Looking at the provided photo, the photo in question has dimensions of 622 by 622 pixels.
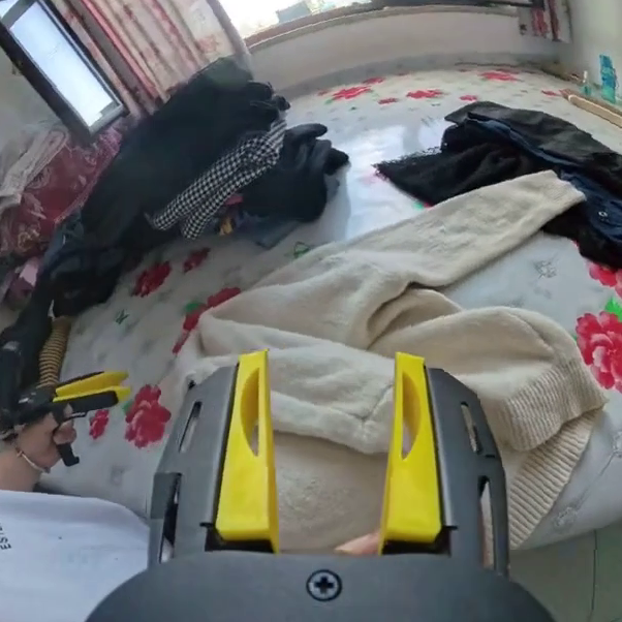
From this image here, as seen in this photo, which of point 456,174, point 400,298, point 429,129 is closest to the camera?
point 400,298

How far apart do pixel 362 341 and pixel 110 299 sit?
1.043m

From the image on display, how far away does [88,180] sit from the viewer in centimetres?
158.7

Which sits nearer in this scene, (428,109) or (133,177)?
(133,177)

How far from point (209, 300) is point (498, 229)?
2.417 ft

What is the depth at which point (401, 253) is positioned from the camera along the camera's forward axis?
0.630 metres

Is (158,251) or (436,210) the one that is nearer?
(436,210)

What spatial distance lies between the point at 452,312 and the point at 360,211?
416 millimetres

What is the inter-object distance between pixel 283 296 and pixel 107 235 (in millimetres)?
840

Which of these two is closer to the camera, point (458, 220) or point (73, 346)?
point (458, 220)

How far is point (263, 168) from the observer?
687 mm

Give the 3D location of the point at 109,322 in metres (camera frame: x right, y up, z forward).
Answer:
(-0.729, -0.017, 0.910)

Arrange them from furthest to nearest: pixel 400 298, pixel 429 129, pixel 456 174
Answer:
pixel 429 129 → pixel 456 174 → pixel 400 298

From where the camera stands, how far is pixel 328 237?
74.6cm

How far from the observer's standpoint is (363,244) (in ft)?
2.245

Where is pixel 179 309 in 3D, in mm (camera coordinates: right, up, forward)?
(-373, 13, 782)

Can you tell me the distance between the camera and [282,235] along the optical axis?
80.4 centimetres

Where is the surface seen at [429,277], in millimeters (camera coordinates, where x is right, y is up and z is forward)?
(237, 73, 563)

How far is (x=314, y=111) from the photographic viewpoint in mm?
1477

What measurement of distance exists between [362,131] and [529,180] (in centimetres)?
73.2

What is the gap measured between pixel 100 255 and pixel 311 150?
900 mm

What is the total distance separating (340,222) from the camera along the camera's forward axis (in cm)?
76.8

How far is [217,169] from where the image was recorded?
678mm
